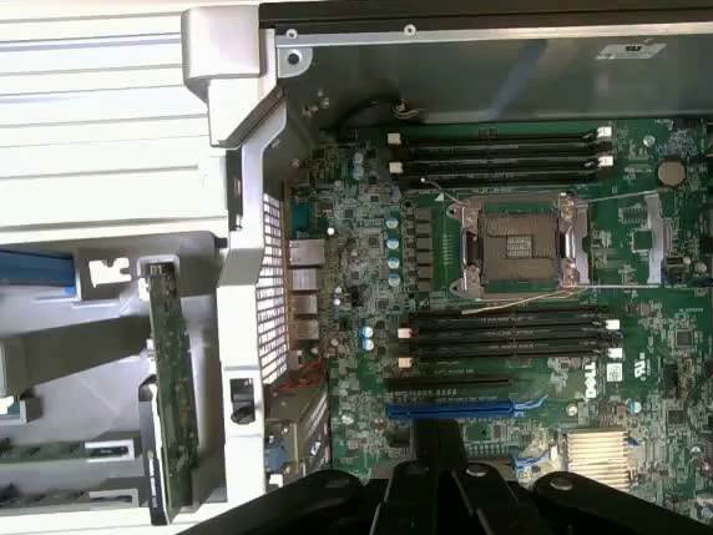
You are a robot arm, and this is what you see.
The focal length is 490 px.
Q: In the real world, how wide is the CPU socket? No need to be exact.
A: Just about 8 cm.
